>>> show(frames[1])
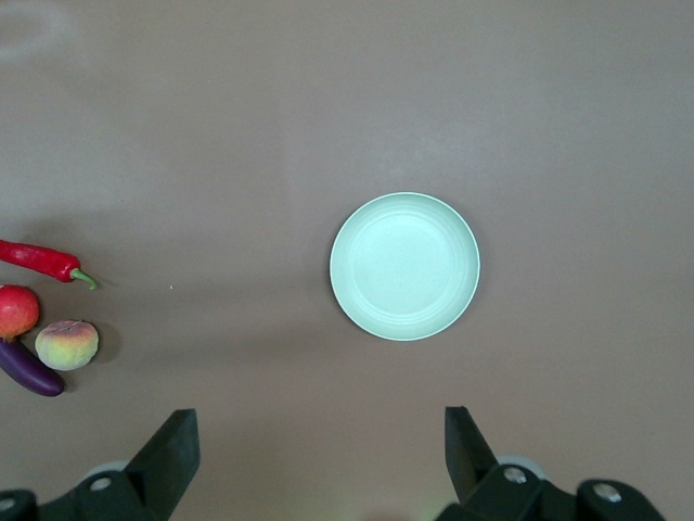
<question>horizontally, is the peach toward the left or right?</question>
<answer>Left</answer>
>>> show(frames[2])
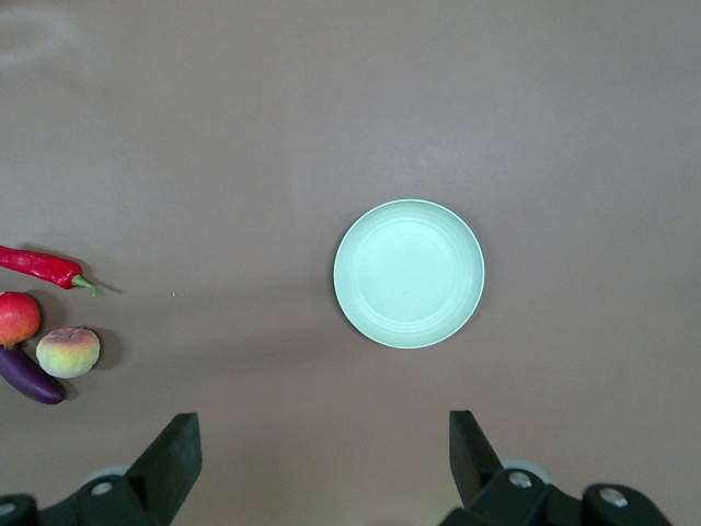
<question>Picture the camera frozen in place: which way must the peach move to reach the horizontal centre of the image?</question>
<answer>Right</answer>
